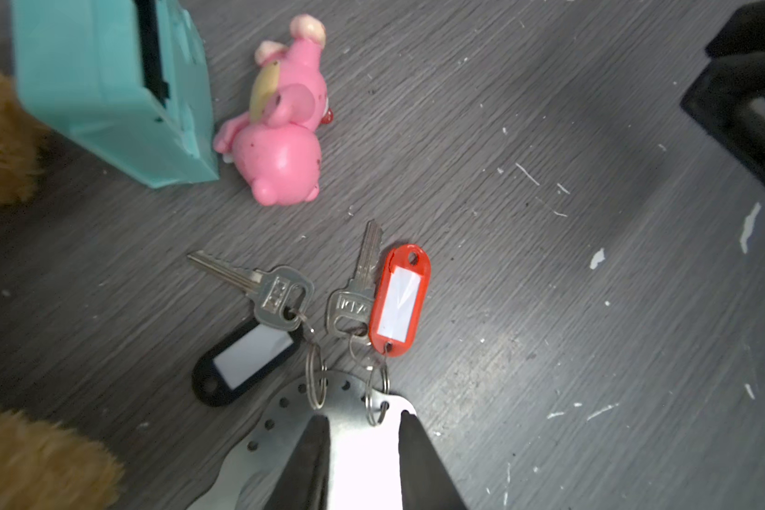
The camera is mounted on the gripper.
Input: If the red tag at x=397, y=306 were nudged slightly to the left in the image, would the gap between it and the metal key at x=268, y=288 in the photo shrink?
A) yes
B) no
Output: A)
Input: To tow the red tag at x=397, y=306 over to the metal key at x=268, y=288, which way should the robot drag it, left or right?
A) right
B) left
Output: B)
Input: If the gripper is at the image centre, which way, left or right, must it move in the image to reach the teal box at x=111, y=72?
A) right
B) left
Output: B)
